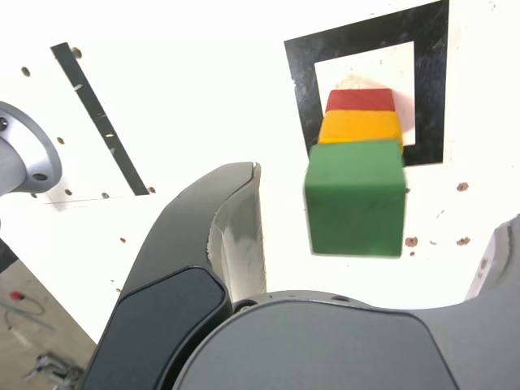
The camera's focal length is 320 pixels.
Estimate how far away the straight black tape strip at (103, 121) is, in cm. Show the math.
Physical span ≈ 15.1 cm
Endpoints: (58, 44), (145, 194)
Apparent span = sqrt((145 - 58)^2 + (194 - 44)^2) = 173 px
Depth = focal length * physical span / apparent span = 320 * 15.1 / 173 = 27.9 cm
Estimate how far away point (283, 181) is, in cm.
27.7
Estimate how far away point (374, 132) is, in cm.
15.6
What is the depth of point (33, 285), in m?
2.196
